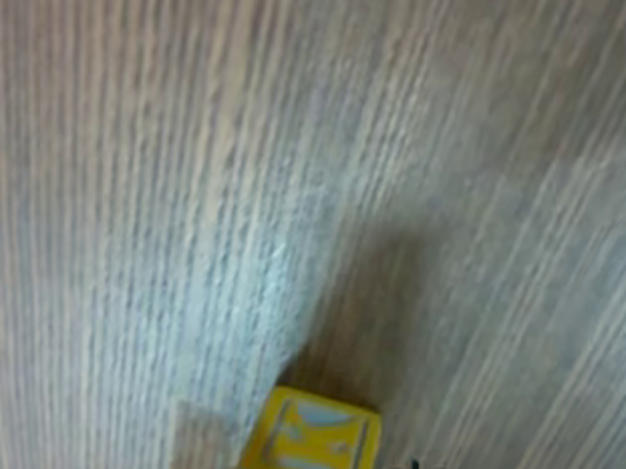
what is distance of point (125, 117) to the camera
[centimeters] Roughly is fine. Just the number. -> 15
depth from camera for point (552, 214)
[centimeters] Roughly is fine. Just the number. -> 13
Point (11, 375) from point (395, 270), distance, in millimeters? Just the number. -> 116
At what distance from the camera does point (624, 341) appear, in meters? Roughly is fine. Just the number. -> 0.14
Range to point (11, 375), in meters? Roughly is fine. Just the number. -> 0.19
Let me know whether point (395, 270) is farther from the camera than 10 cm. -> yes
